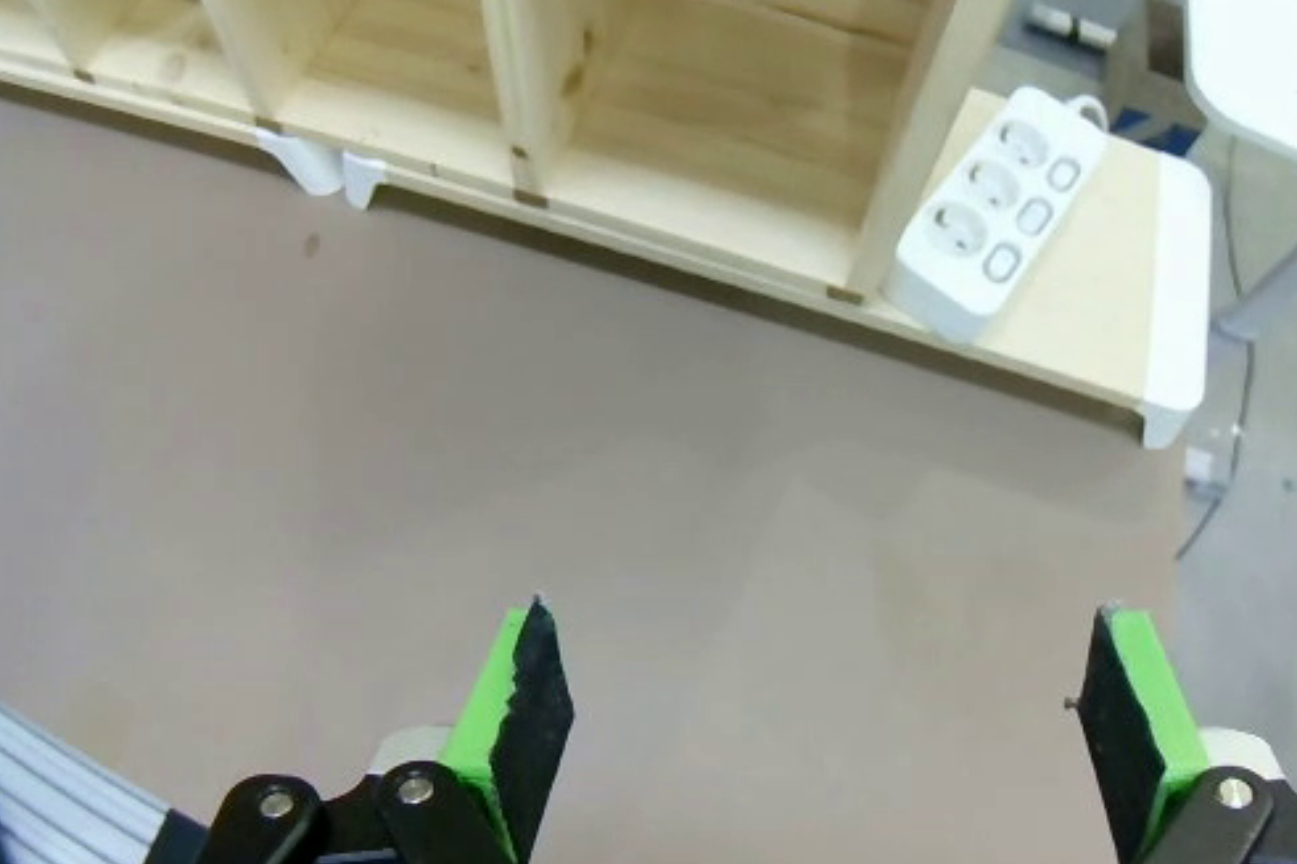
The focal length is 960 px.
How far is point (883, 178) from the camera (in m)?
0.454
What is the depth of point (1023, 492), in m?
0.574
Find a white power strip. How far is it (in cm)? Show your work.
Pixel: (970, 249)
Edges: (952, 172), (1047, 239)
Span in pixels = sqrt((1047 - 952)^2 + (239 - 172)^2) = 116 px
True span: about 7.0 cm
Distance = focal length * true span / span in pixels = 960 * 7.0 / 116 = 57.9 cm
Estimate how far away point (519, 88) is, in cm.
44.9
